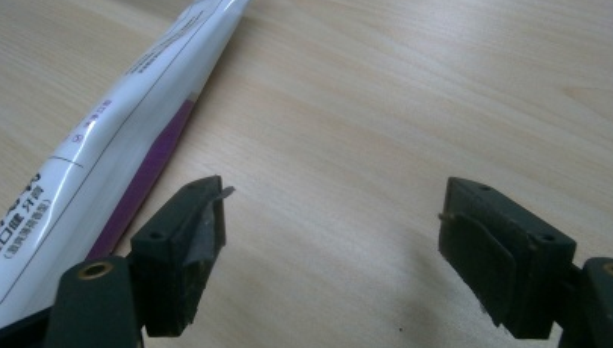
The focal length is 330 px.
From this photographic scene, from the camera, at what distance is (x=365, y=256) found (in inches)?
4.78

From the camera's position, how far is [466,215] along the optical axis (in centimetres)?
8.1

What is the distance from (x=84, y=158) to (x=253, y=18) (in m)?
0.12

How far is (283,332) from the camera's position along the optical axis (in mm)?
111

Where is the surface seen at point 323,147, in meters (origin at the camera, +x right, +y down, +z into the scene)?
(0.007, -0.012, 0.143)

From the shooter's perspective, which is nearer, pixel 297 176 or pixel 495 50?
pixel 297 176

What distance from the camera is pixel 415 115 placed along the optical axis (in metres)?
0.15

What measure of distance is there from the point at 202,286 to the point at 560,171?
0.466 ft

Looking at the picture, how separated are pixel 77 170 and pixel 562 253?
0.429 ft

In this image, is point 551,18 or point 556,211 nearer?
point 556,211

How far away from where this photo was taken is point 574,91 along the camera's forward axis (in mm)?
152

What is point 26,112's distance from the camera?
15.9 centimetres

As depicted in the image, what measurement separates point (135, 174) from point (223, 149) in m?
0.04

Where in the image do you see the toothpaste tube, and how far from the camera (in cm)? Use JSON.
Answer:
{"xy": [111, 136], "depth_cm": 11.4}

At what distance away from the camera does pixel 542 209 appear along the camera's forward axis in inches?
4.98

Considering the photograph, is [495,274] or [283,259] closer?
[495,274]

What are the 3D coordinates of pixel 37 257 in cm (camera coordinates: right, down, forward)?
(-7.8, 2.4, 9.4)

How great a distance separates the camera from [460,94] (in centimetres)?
15.4
